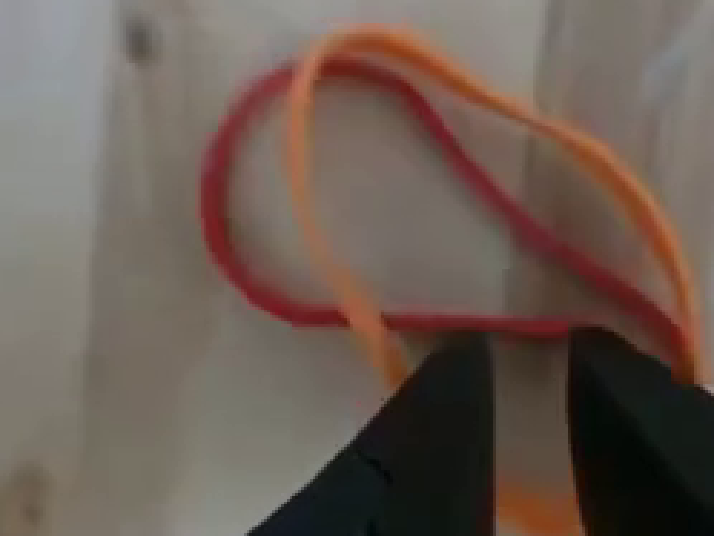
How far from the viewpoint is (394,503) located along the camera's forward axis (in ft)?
0.219

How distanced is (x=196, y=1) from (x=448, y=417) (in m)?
0.051

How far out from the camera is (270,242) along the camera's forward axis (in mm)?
104

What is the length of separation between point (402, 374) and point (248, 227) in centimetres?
2.4

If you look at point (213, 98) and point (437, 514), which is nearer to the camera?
point (437, 514)

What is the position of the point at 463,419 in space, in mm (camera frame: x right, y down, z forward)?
(9, 13, 81)

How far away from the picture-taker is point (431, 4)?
0.101 m

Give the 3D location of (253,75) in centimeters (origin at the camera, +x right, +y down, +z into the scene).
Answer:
(-1.1, -2.1, 10.0)

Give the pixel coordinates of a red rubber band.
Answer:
(265, 242)

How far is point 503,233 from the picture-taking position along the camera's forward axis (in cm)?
10.7

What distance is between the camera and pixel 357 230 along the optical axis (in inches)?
4.13

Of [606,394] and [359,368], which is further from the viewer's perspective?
[359,368]

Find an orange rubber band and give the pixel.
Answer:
[609, 170]

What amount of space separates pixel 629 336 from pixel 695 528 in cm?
4.6

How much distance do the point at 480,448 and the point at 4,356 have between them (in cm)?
5.5

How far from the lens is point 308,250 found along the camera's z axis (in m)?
0.105

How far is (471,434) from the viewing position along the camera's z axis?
0.258 feet

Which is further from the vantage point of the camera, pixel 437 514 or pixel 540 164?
pixel 540 164

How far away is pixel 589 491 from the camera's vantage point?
0.096 m
